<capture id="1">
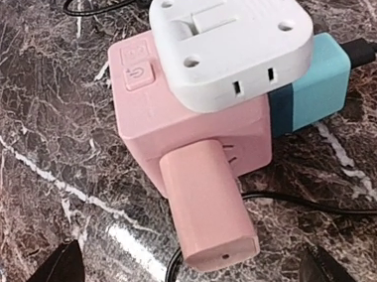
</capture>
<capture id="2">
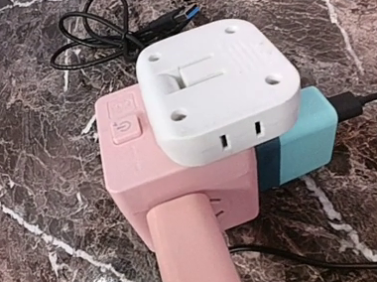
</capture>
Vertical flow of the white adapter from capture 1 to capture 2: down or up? down
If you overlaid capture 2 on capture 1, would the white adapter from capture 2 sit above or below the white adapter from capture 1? below
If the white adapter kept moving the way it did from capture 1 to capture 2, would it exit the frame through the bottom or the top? the bottom
